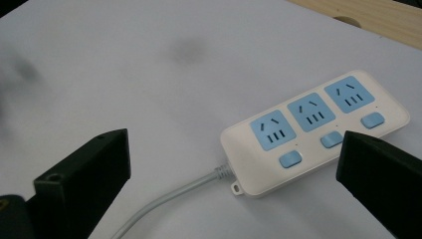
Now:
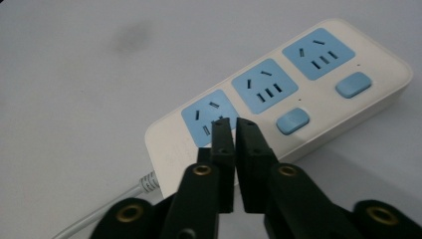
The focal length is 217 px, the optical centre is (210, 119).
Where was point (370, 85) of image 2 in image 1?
[383, 122]
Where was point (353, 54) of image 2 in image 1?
[373, 99]
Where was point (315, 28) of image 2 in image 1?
[347, 75]
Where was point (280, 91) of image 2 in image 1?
[323, 117]
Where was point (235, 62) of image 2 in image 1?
[280, 87]
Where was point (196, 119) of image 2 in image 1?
[261, 129]
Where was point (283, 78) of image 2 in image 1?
[325, 108]
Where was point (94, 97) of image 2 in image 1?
[156, 97]
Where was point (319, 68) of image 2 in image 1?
[350, 105]
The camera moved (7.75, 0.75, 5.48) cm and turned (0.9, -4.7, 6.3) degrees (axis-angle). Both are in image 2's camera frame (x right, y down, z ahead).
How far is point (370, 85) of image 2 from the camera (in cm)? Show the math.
In image 1: (383, 122)
Lens distortion: small
Without the rotation = (383, 122) rotated by (-0.9, 4.7, -6.3) degrees = (414, 104)
Shift in x = 414 - 370 = 44 px
Pixels from centre = 414 - 210 = 204 px
Depth = (focal length * move right - pixels from centre * move ahead) / shift = (217 * 7.75 - 204 * 5.48) / 44 = (1681.75 - 1117.92) / 44 = 563.83 / 44 = 12.8 cm
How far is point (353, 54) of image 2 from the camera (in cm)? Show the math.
In image 1: (373, 99)
Lens distortion: small
Without the rotation = (373, 99) rotated by (-0.9, 4.7, -6.3) degrees = (399, 81)
Shift in x = 399 - 353 = 46 px
Pixels from centre = 399 - 210 = 189 px
Depth = (focal length * move right - pixels from centre * move ahead) / shift = (217 * 7.75 - 189 * 5.48) / 46 = (1681.75 - 1035.72) / 46 = 646.03 / 46 = 14.0 cm
